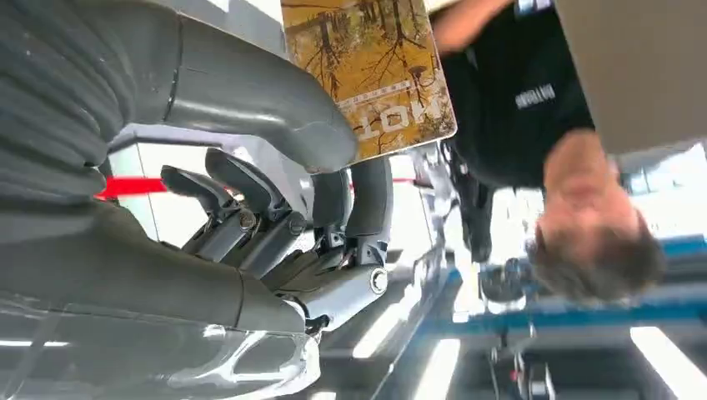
> Depth reading at the spot at (269, 157)?
A) 1.31 m
B) 0.90 m
A
